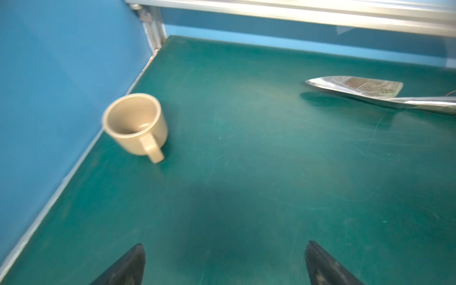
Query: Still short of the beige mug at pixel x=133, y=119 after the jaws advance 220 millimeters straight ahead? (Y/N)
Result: N
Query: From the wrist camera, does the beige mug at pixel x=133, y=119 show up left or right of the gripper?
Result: I'm going with left.
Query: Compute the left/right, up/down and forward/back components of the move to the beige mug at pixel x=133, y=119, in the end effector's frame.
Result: Go 119 millimeters left, 33 millimeters up and 150 millimeters forward.
